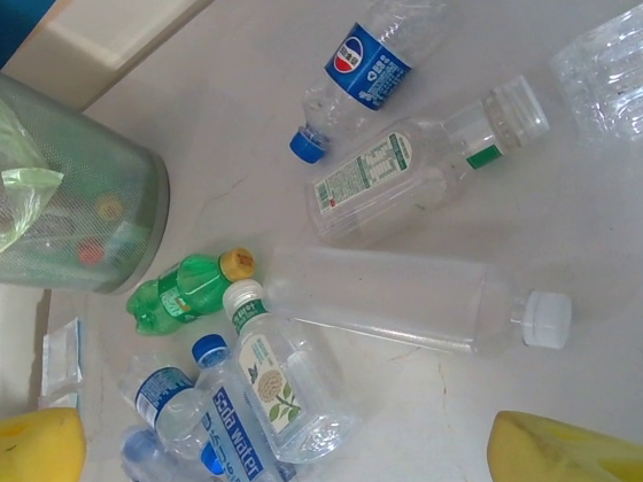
With x increasing rightward, is the step dx from the image centre to the green yellow-capped bottle at column 181, row 292 positive?
no
If the green yellow-capped bottle at column 181, row 292 were shoved to the right across the picture, would it head toward the middle or the edge?
the middle
Suppose the wrist-camera picture is spun 180 degrees. Of the green yellow-capped bottle at column 181, row 292 or the plastic bottles at column 260, row 410, which ends up closer to the image's top?
the plastic bottles
